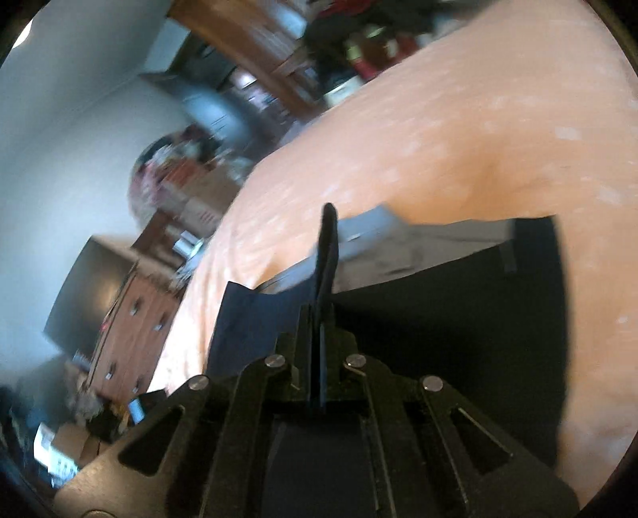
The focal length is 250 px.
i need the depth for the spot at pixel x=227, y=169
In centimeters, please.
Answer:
198.9 centimeters
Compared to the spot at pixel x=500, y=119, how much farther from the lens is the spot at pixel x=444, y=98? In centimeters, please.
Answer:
15.3 centimeters
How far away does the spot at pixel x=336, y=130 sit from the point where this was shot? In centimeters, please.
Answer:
78.4 centimeters
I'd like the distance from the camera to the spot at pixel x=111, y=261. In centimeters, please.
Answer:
136.0 centimeters
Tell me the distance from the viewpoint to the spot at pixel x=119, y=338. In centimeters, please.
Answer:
108.9 centimeters
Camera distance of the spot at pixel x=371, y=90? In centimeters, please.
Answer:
82.5 centimeters
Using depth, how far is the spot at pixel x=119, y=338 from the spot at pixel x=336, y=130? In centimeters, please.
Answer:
162.2 centimeters
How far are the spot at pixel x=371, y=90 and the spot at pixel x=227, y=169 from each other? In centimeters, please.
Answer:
153.9 centimeters
